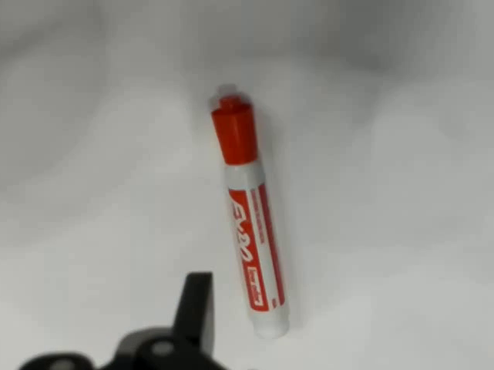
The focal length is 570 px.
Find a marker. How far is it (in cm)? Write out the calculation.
Position in the image: (253, 237)
Edges: (228, 90), (271, 337)
Size in pixels = sqrt((271 - 228)^2 + (337 - 90)^2) = 251 px
True size: about 12.5 cm
Depth = focal length * true size / size in pixels = 570 * 12.5 / 251 = 28.4 cm
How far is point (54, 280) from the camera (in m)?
0.294
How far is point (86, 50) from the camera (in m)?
0.244
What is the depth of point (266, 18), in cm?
23.7
